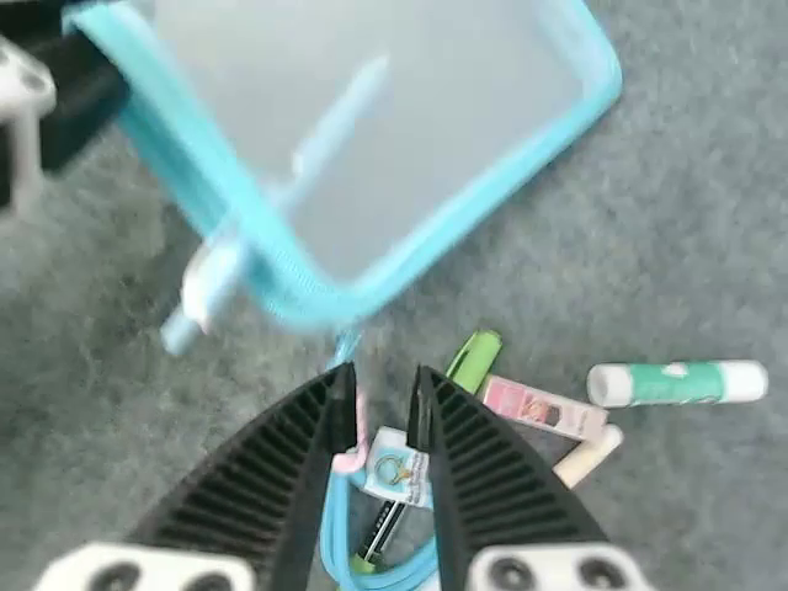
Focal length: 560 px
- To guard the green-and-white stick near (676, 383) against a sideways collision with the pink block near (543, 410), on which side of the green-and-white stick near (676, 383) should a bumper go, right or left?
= left
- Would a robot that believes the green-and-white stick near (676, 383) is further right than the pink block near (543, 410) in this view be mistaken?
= no
